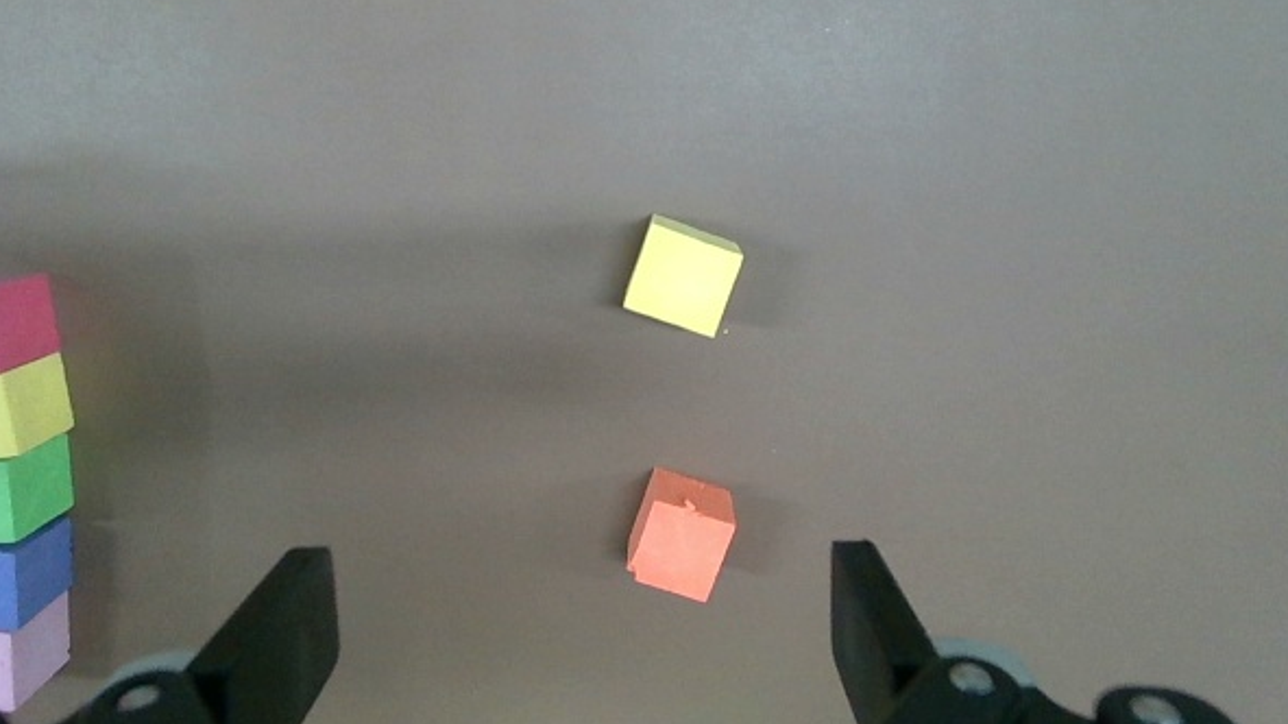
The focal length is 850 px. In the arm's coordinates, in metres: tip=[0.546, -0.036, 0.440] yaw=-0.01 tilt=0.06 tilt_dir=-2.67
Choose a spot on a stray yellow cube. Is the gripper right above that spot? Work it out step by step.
Stray yellow cube: at (687, 267)
Where the gripper would land: (648, 256)
Offset right in the image ≈ 0.025 m
Offset up in the image ≈ -0.008 m
Image right, in the arm's axes = (cos(yaw), sin(yaw)) = (cos(-0.01), sin(-0.01)) = (1.000, -0.010)
Image up, in the arm's axes = (-sin(yaw), cos(yaw)) = (0.010, 1.000)
Move = offset right × image right + offset up × image up = 0.025 × (1.000, -0.010) + (-0.008) × (0.010, 1.000) = (0.025, -0.008) m
Target = tip + move = (0.546, -0.036) + (0.025, -0.008) = (0.571, -0.044) m
Length of the move = √(0.025² + (-0.008)²) = 0.026 m
Lined up (within 0.02 m)? 0.026 ≥ 0.02, so no
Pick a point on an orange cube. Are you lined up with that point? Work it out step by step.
Orange cube: at (683, 533)
Where the gripper would land: (648, 256)
Offset right in the image ≈ 0.022 m
Offset up in the image ≈ -0.191 m
Image right, in the arm's axes = (cos(yaw), sin(yaw)) = (cos(-0.01), sin(-0.01)) = (1.000, -0.010)
Image up, in the arm's axes = (-sin(yaw), cos(yaw)) = (0.010, 1.000)
Move = offset right × image right + offset up × image up = 0.022 × (1.000, -0.010) + (-0.191) × (0.010, 1.000) = (0.020, -0.191) m
Target = tip + move = (0.546, -0.036) + (0.020, -0.191) = (0.566, -0.227) m
Length of the move = √(0.020² + (-0.191)²) = 0.192 m
Lined up (within 0.02 m)? 0.192 ≥ 0.02, so no
